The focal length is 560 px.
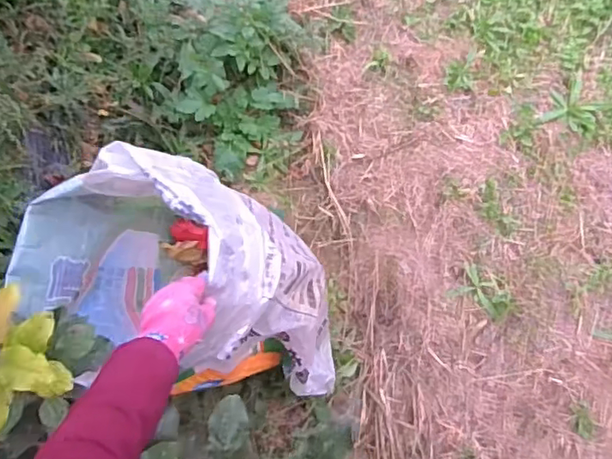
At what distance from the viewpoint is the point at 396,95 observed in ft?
5.227

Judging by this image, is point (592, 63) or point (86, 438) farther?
point (592, 63)

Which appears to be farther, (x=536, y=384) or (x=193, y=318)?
(x=536, y=384)

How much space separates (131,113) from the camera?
4.878 feet

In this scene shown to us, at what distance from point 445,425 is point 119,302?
74.0cm

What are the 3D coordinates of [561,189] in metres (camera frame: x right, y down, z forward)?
(0.659, -0.103, 1.471)

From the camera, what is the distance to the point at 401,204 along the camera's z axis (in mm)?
1471

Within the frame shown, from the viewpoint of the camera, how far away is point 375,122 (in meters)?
1.565

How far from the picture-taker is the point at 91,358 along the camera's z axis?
0.577m

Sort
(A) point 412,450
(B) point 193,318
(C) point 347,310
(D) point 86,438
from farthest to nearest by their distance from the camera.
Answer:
(C) point 347,310
(A) point 412,450
(B) point 193,318
(D) point 86,438

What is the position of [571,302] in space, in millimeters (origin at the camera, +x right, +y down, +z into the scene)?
(629, 175, 1356)

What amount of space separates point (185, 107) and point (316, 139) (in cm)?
35.2

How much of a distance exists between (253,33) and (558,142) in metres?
0.851

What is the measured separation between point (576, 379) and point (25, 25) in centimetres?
163.9

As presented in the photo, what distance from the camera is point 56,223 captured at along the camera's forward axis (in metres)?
0.807

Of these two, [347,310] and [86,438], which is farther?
[347,310]

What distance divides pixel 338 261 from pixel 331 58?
63.3 cm

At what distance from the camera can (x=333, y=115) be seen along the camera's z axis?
1555 mm

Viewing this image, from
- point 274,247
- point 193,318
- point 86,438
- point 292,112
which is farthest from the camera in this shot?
point 292,112

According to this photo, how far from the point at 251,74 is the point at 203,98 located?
142 millimetres

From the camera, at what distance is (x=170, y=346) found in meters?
0.558

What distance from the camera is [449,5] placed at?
1.697 meters

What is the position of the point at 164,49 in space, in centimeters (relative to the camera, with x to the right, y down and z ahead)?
(-38.4, -48.8, 149.9)
